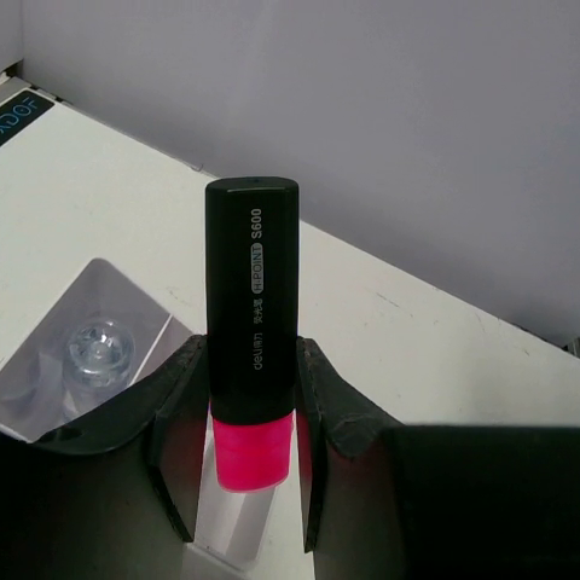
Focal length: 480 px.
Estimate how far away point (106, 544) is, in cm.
6.2
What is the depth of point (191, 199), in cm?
48.6
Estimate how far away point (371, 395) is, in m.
0.419
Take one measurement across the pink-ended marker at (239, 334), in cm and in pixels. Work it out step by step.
Actual size ≈ 2.5 cm
Endpoints: (208, 334), (296, 334)
Apparent size = 296 - 208 = 88 px
